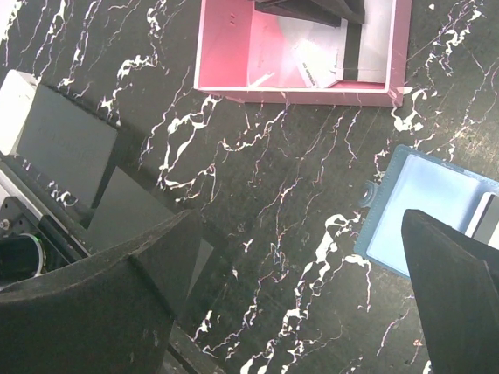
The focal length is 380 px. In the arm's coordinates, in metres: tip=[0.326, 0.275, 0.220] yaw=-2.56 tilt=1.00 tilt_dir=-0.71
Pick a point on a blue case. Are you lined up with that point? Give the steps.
Blue case: at (426, 185)
Going straight down, the gripper lands at: (389, 204)
Offset right in the image ≈ 0.032 m
Offset up in the image ≈ 0.016 m
Image right, in the arm's axes = (cos(yaw), sin(yaw)) = (cos(-2.56), sin(-2.56)) = (-0.836, -0.549)
Image up, in the arm's axes = (-sin(yaw), cos(yaw)) = (0.549, -0.836)
Move = offset right * image right + offset up * image up = 0.032 * (-0.836, -0.549) + 0.016 * (0.549, -0.836) = (-0.018, -0.031) m
New position = tip + move = (0.326, 0.275) + (-0.018, -0.031) = (0.308, 0.244) m
Length of the move = sqrt((-0.018)^2 + (-0.031)^2) = 0.036 m
Lined up (within 0.02 m)? 0.036 >= 0.02, so no
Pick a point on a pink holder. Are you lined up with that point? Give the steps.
Pink holder: at (246, 68)
Going straight down, the gripper lands at: (389, 204)
Offset right in the image ≈ -0.139 m
Offset up in the image ≈ 0.138 m
Image right, in the arm's axes = (cos(yaw), sin(yaw)) = (cos(-2.56), sin(-2.56)) = (-0.836, -0.549)
Image up, in the arm's axes = (-sin(yaw), cos(yaw)) = (0.549, -0.836)
Move = offset right * image right + offset up * image up = -0.139 * (-0.836, -0.549) + 0.138 * (0.549, -0.836) = (0.192, -0.039) m
New position = tip + move = (0.326, 0.275) + (0.192, -0.039) = (0.518, 0.236) m
Length of the move = sqrt(0.192^2 + (-0.039)^2) = 0.196 m
Lined up (within 0.02 m)? 0.196 >= 0.02, so no
